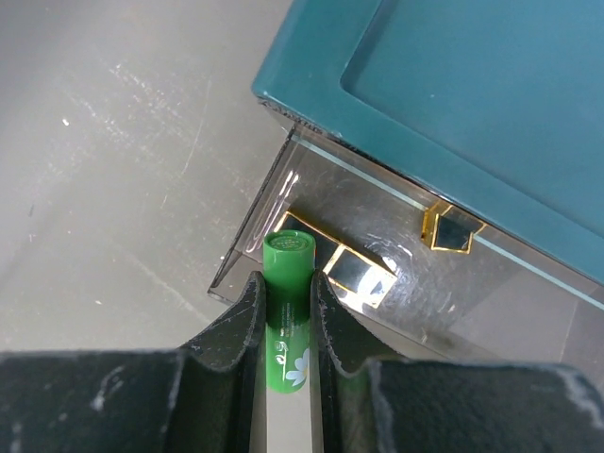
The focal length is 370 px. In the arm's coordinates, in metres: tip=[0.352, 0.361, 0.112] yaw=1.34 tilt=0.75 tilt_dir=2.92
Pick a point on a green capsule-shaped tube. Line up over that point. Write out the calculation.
Green capsule-shaped tube: pixel (288, 250)
Where the gripper would land: (292, 279)
Offset right in the picture ≈ -0.001 m
Offset up in the picture ≈ 0.015 m
Picture right, in the arm's axes = (cos(yaw), sin(yaw)) = (cos(1.34), sin(1.34)) = (0.229, 0.973)
Picture up, in the arm's axes = (-sin(yaw), cos(yaw)) = (-0.973, 0.229)
Move = offset right * picture right + offset up * picture up = -0.001 * (0.229, 0.973) + 0.015 * (-0.973, 0.229) = (-0.015, 0.002) m
New position = tip + move = (0.352, 0.361) + (-0.015, 0.002) = (0.337, 0.363) m
Distance to move = sqrt((-0.015)^2 + 0.002^2) = 0.015 m
Lined up to begin with (within 0.02 m)? 0.015 < 0.02, so yes
